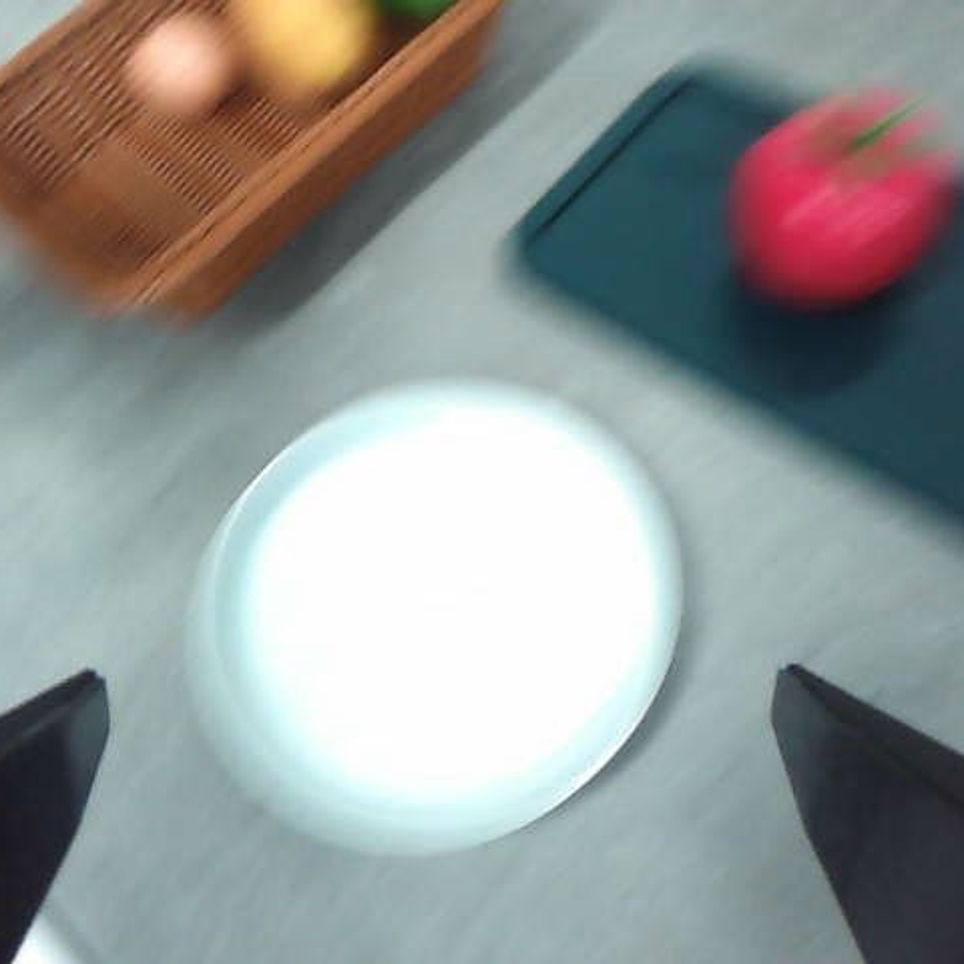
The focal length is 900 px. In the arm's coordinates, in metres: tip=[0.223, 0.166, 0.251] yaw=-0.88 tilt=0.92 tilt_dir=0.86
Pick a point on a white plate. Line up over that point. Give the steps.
White plate: pixel (438, 593)
Spot straight below the gripper: (581, 890)
Gap right in the image ≈ -0.048 m
Gap up in the image ≈ 0.110 m
Image right, in the arm's axes = (cos(yaw), sin(yaw)) = (cos(-0.88), sin(-0.88)) = (0.637, -0.771)
Image up, in the arm's axes = (-sin(yaw), cos(yaw)) = (0.771, 0.637)
Move = gap right · image right + gap up · image up = -0.048 · (0.637, -0.771) + 0.110 · (0.771, 0.637) = (0.054, 0.107) m
Goal = tip + move = (0.223, 0.166) + (0.054, 0.107) = (0.277, 0.273) m
Length of the move = √(0.054² + 0.107²) = 0.120 m
Lined up to begin with (within 0.02 m)? 0.120 ≥ 0.02, so no
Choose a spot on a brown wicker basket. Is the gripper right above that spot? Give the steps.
Brown wicker basket: pixel (149, 209)
Spot straight below the gripper: (581, 890)
Gap right in the image ≈ -0.201 m
Gap up in the image ≈ 0.334 m
Image right, in the arm's axes = (cos(yaw), sin(yaw)) = (cos(-0.88), sin(-0.88)) = (0.637, -0.771)
Image up, in the arm's axes = (-sin(yaw), cos(yaw)) = (0.771, 0.637)
Move = gap right · image right + gap up · image up = -0.201 · (0.637, -0.771) + 0.334 · (0.771, 0.637) = (0.129, 0.368) m
Goal = tip + move = (0.223, 0.166) + (0.129, 0.368) = (0.352, 0.534) m
Length of the move = √(0.129² + 0.368²) = 0.390 m
Lined up (within 0.02 m)? 0.390 ≥ 0.02, so no
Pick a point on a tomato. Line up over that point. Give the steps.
Tomato: pixel (846, 189)
Spot straight below the gripper: (581, 890)
Gap right in the image ≈ 0.122 m
Gap up in the image ≈ 0.231 m
Image right, in the arm's axes = (cos(yaw), sin(yaw)) = (cos(-0.88), sin(-0.88)) = (0.637, -0.771)
Image up, in the arm's axes = (-sin(yaw), cos(yaw)) = (0.771, 0.637)
Move = gap right · image right + gap up · image up = 0.122 · (0.637, -0.771) + 0.231 · (0.771, 0.637) = (0.256, 0.053) m
Goal = tip + move = (0.223, 0.166) + (0.256, 0.053) = (0.479, 0.219) m
Length of the move = √(0.256² + 0.053²) = 0.261 m
Lined up to begin with (within 0.02 m)? 0.261 ≥ 0.02, so no
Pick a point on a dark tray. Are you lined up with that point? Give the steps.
Dark tray: pixel (934, 382)
Spot straight below the gripper: (581, 890)
Gap right in the image ≈ 0.156 m
Gap up in the image ≈ 0.184 m
Image right, in the arm's axes = (cos(yaw), sin(yaw)) = (cos(-0.88), sin(-0.88)) = (0.637, -0.771)
Image up, in the arm's axes = (-sin(yaw), cos(yaw)) = (0.771, 0.637)
Move = gap right · image right + gap up · image up = 0.156 · (0.637, -0.771) + 0.184 · (0.771, 0.637) = (0.241, -0.003) m
Goal = tip + move = (0.223, 0.166) + (0.241, -0.003) = (0.464, 0.163) m
Length of the move = √(0.241² + (-0.003)²) = 0.241 m
Lined up (within 0.02 m)? 0.241 ≥ 0.02, so no
